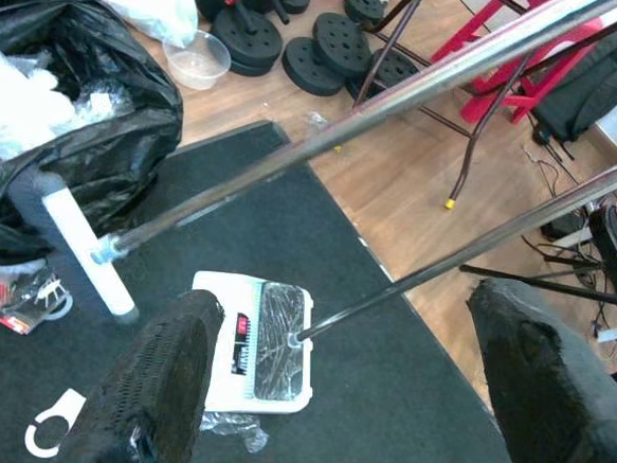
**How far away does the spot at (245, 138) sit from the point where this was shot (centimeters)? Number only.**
113.0

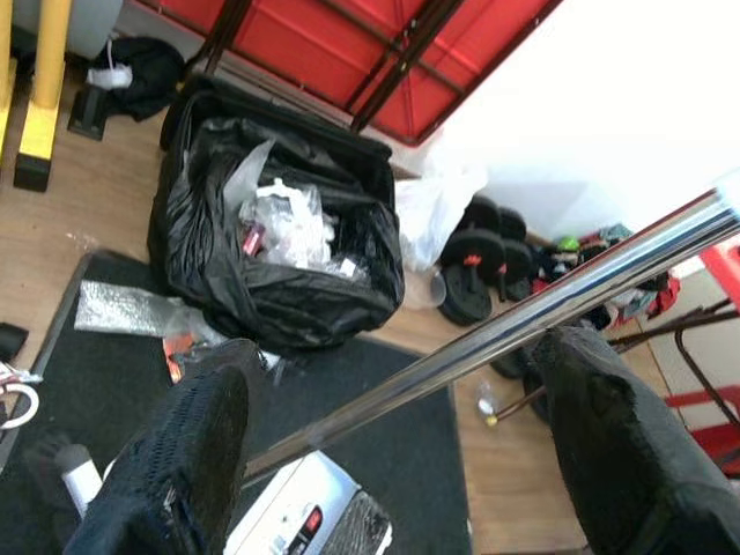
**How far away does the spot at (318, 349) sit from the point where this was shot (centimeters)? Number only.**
101.9

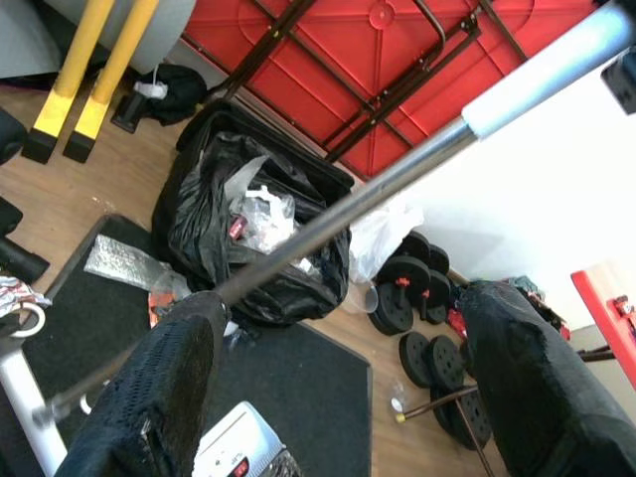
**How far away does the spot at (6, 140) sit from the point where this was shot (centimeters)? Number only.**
43.4

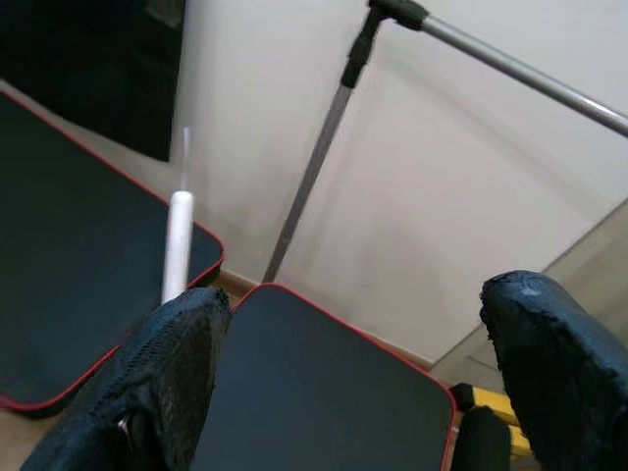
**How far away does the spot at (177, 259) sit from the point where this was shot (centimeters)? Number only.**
44.4

